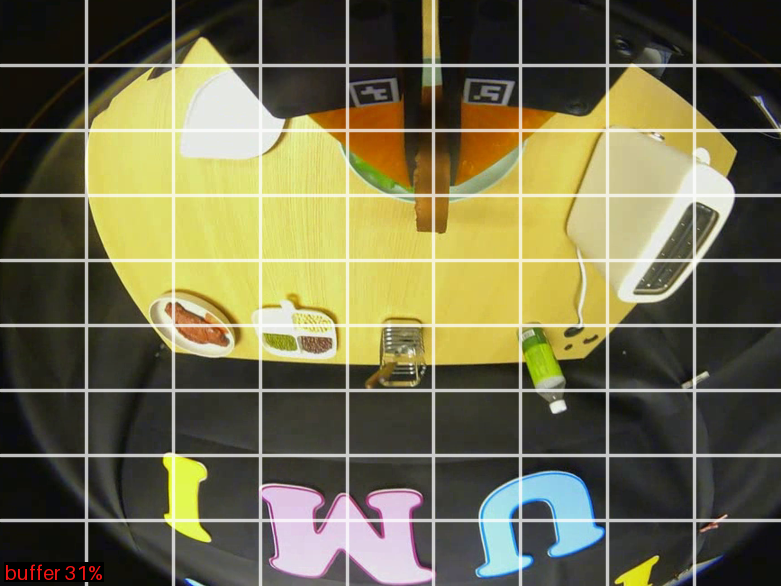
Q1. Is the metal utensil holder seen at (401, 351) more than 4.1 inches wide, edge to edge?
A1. Nope

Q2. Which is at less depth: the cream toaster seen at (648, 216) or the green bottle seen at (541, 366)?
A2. The cream toaster

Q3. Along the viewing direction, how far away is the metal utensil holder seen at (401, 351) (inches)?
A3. About 19.1 inches

